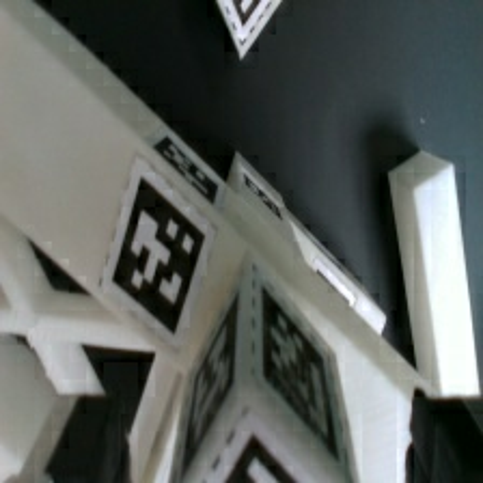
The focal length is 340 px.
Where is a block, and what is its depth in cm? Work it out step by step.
Pixel: (423, 188)
Edges: (403, 278), (463, 270)
Size in the image = √((463 − 403)² + (278 − 270)²) = 61 px
Actual size ≈ 3.1 cm
Depth = focal length × actual size ÷ size in the image = 340 × 3.1 ÷ 61 = 17.3 cm
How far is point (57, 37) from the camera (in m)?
0.10
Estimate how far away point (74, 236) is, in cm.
9.5
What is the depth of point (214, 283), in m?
0.10
